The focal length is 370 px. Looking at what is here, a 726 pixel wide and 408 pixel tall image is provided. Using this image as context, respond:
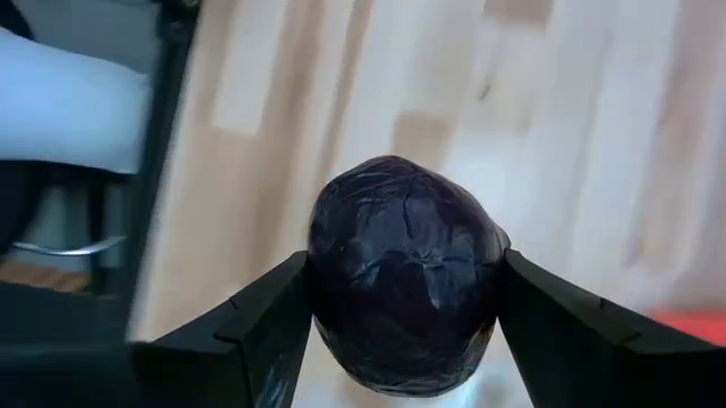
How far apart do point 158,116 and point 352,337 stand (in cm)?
22.3

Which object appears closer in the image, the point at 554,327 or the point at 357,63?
the point at 554,327

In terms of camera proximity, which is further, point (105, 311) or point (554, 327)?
point (105, 311)

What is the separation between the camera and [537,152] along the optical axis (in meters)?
0.250

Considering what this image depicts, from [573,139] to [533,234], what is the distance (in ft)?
0.233

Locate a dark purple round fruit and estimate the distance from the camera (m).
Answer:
[404,250], 0.085 m

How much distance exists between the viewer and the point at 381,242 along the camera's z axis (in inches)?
3.38

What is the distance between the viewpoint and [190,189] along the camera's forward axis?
9.62 inches

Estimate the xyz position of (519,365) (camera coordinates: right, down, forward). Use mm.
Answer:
(38, 40, 89)

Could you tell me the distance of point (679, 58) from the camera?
253 millimetres

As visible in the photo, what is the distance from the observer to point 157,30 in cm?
24.4

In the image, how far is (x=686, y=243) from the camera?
9.90 inches

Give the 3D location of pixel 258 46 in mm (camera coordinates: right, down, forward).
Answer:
(-70, -105, 246)

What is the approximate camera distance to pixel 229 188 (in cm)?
24.5

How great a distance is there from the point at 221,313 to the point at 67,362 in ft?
0.109

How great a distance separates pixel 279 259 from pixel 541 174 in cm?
18.7

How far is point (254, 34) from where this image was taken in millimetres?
246

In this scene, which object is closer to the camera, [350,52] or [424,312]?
[424,312]
